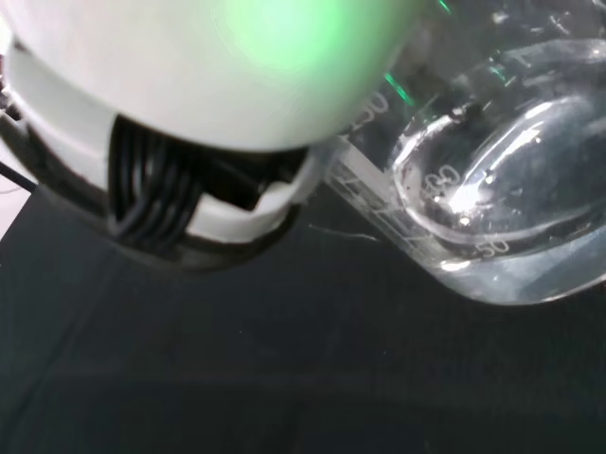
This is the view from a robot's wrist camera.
Depth of point [102, 342] from the viewer? Tell me briefly.
Close to 41.1 cm.

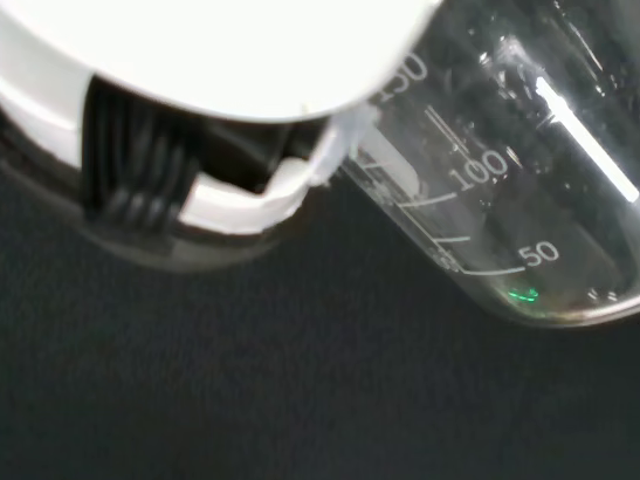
Depth of point [246, 303] from the viewer? Tell me briefly.
Close to 28.7 cm.

